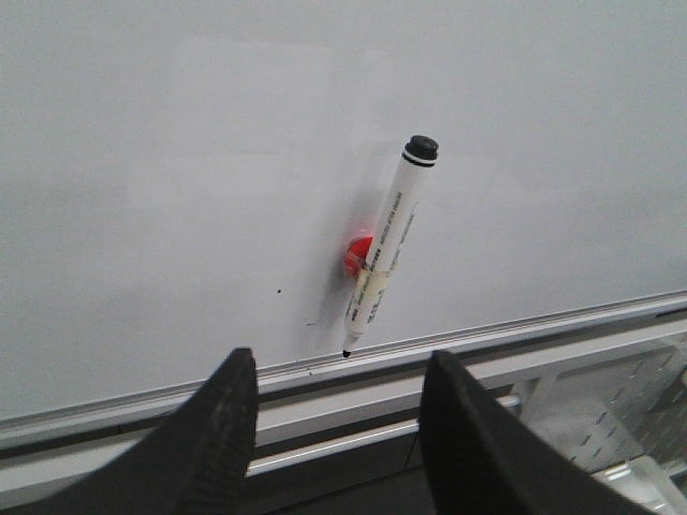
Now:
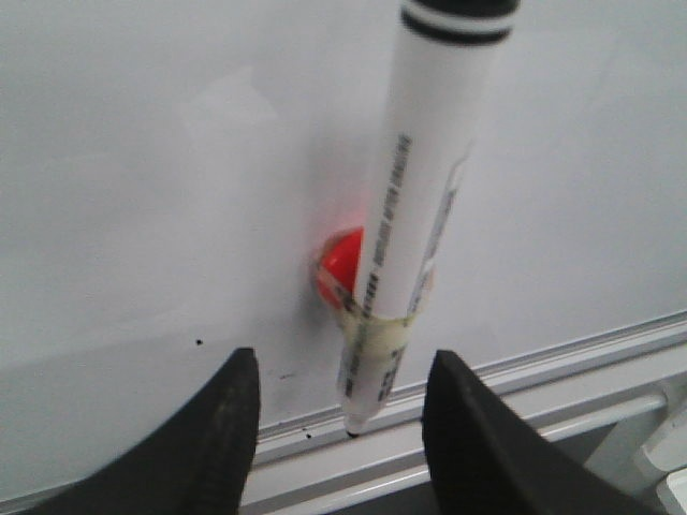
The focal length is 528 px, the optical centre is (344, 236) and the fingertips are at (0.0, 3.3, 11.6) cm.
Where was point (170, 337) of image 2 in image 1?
[268, 285]
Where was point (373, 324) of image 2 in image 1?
[374, 274]
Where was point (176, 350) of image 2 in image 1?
[266, 295]
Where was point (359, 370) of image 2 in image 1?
[362, 302]
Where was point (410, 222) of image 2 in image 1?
[397, 225]
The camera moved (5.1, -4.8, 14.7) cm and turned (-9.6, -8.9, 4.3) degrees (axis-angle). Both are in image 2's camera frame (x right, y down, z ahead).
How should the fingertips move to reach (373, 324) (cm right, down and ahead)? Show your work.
Match in image 1: (374, 274)
Lens distortion: small
With the camera's turn undone = (374, 274) rotated by (9.6, 8.9, -4.3) degrees = (457, 180)
Shift in y = 180 − 324 = -144 px
Pixels from centre = 180 − 236 = -56 px
Depth = (focal length × move down − pixels from centre × move ahead) / shift = (528 × (-4.8) − (-56) × 14.7) / (-144) = (-2534.4 − (-823.2)) / (-144) = -1711.2 / (-144) = 11.9 cm
Right of the camera = (x − centre x) × depth / focal length = (373 − 344) × 11.9 / 528 = 0.7 cm
Down from the camera = (y − centre y) × depth / focal length = (324 − 236) × 11.9 / 528 = 2.0 cm
Offset = (right, down, depth) − fingertips = (0.7, 2.0, 11.9) − (0.0, 3.3, 11.6) = (0.7, -1.3, 0.3) cm
Between the fingers? maybe
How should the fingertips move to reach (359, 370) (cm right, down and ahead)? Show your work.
Match in image 1: (362, 302)
Lens distortion: small
With the camera's turn undone = (362, 302) rotated by (9.6, 8.9, -4.3) degrees = (447, 209)
Shift in y = 209 − 370 = -161 px
Pixels from centre = 209 − 236 = -27 px
Depth = (focal length × move down − pixels from centre × move ahead) / shift = (528 × (-4.8) − (-27) × 14.7) / (-161) = (-2534.4 − (-396.9)) / (-161) = -2137.5 / (-161) = 13.3 cm
Right of the camera = (x − centre x) × depth / focal length = (359 − 344) × 13.3 / 528 = 0.4 cm
Down from the camera = (y − centre y) × depth / focal length = (370 − 236) × 13.3 / 528 = 3.4 cm
Offset = (right, down, depth) − fingertips = (0.4, 3.4, 13.3) − (0.0, 3.3, 11.6) = (0.4, 0.1, 1.7) cm
Between the fingers? maybe
